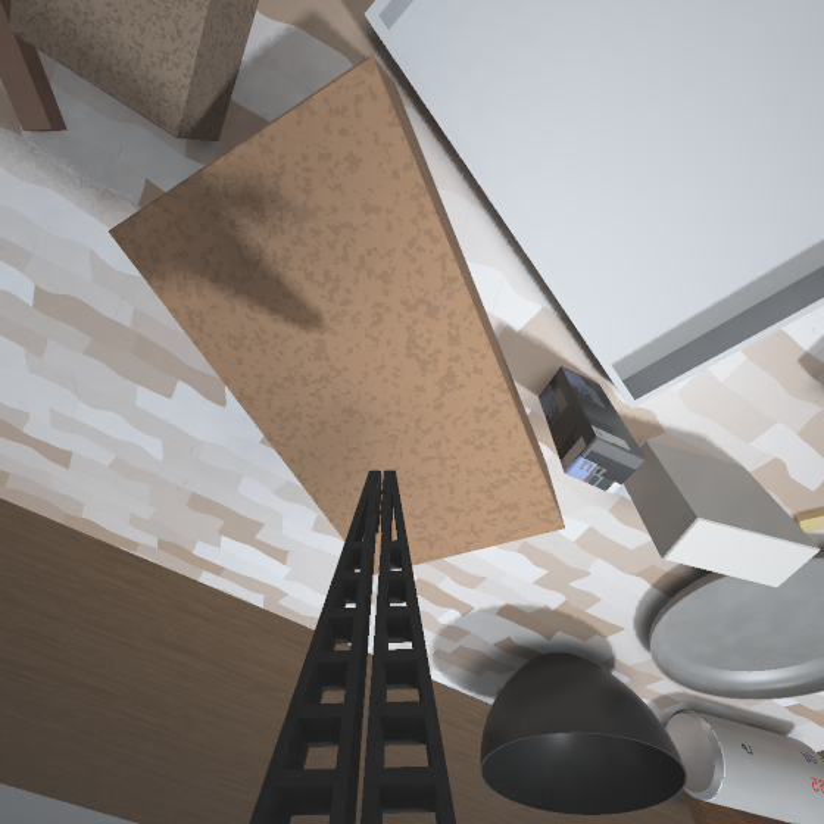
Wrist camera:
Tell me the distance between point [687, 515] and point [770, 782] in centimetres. 35.0
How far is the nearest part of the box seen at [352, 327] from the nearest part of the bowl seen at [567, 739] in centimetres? 16.7
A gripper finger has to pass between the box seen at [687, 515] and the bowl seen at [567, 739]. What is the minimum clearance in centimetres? 15.3
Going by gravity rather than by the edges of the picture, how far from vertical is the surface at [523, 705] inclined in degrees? 15
